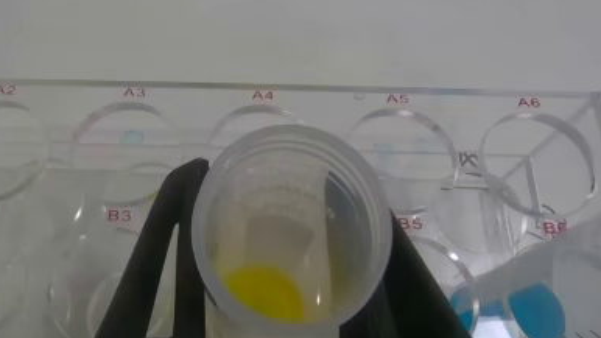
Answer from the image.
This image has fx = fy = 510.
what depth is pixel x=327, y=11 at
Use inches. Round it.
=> Roughly 10 inches.
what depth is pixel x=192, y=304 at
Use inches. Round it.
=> Roughly 3 inches.
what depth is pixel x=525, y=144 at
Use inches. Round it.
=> Roughly 9 inches.
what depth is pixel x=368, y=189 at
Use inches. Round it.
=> Roughly 4 inches.
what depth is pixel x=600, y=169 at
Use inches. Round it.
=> Roughly 9 inches.
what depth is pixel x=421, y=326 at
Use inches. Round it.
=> Roughly 3 inches.
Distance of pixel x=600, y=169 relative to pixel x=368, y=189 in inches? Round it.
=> Straight line: 7 inches.
